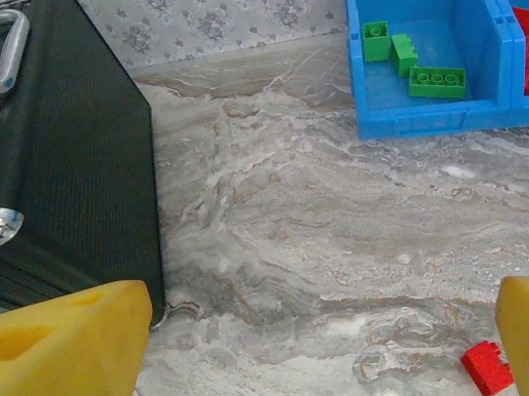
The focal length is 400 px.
Would pulling the red lego at pixel 491,375 toward the small green cube at pixel 405,57 mean dragging it to the left in the image?
Yes.
With y measured upward from the image's bottom edge, which of the small green cube at pixel 405,57 or the red lego at pixel 491,375 comes first when sorting by y ascending?
The red lego.
In a NumPy image array indexed as img[row, col] with row 0 at the top, is the row index of the red lego at pixel 491,375 larger than that of the small green cube at pixel 405,57?
Yes.
Moving straight at a fixed speed, which of the small green cube at pixel 405,57 or the red lego at pixel 491,375 would take the camera more seconds to touch?
The small green cube.
Tapping the small green cube at pixel 405,57 on its right side as the camera sees it: will that move the small green cube at pixel 405,57 away from the red lego at pixel 491,375?
Yes.
In a re-render with exponential distance fog, which would show stronger contrast, the red lego at pixel 491,375 or the small green cube at pixel 405,57?
The red lego.
